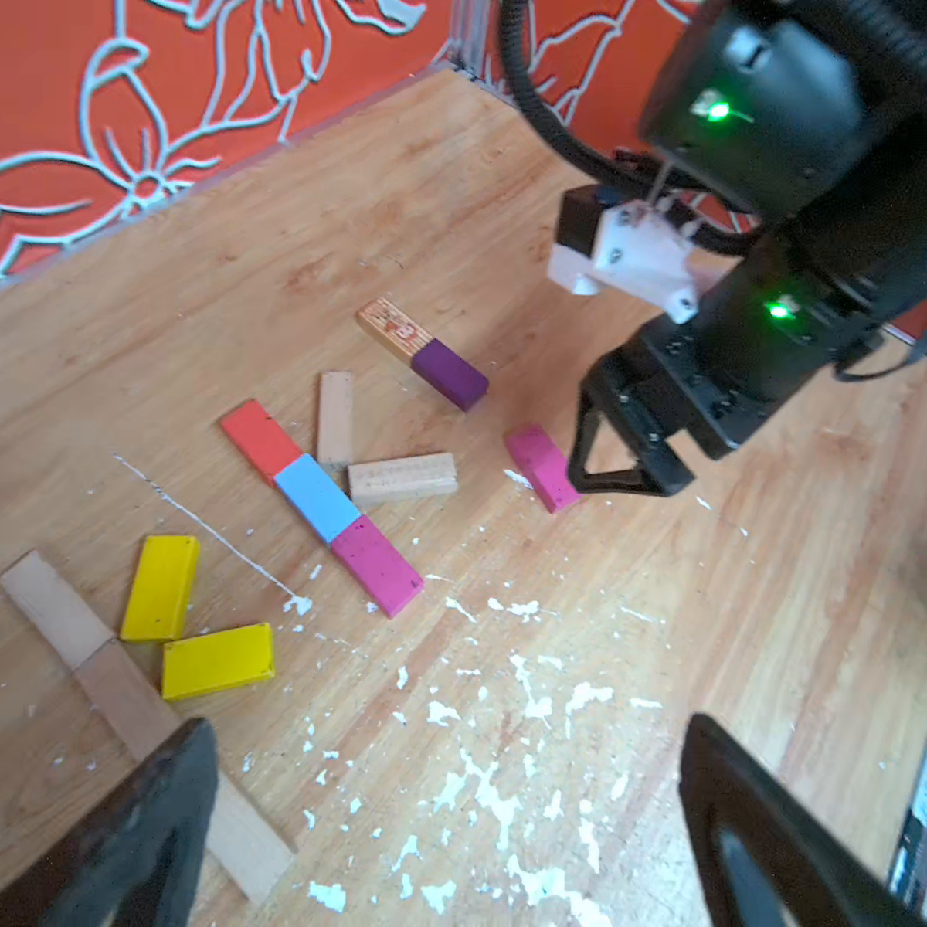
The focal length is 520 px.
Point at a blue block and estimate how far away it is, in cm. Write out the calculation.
Position in the image: (303, 480)
Edges: (289, 465), (344, 529)
Apparent size = sqrt((344 - 289)^2 + (529 - 465)^2) = 84 px
Real size ≈ 5.8 cm
Depth = focal length * real size / apparent size = 520 * 5.8 / 84 = 35.9 cm
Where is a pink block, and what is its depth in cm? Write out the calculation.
Position in the image: (381, 568)
Edges: (345, 529), (409, 601)
Apparent size = sqrt((409 - 345)^2 + (601 - 529)^2) = 96 px
Real size ≈ 6.0 cm
Depth = focal length * real size / apparent size = 520 * 6.0 / 96 = 32.5 cm
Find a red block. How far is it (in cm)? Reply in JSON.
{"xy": [252, 429], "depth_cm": 37.3}
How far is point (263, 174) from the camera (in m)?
0.531
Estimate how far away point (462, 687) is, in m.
0.318
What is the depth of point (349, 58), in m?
0.573
